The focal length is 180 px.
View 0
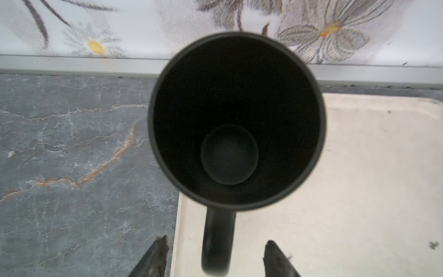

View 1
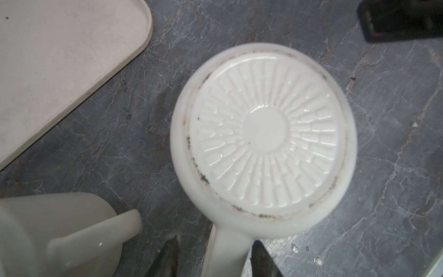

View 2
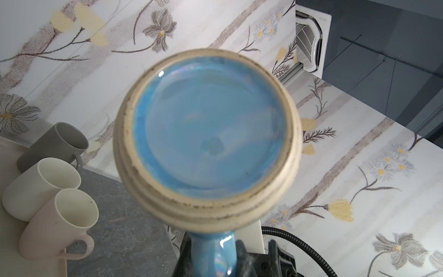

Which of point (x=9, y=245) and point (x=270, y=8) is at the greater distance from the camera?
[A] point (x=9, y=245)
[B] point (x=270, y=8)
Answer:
[B]
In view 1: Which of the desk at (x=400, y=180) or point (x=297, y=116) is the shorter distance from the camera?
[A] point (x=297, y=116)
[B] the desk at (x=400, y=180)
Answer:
[A]
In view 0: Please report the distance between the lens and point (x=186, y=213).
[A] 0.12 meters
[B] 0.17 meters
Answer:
[B]
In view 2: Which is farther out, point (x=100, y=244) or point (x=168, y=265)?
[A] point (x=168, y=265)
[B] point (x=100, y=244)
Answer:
[A]
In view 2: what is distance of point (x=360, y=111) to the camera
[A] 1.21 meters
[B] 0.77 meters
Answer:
[B]
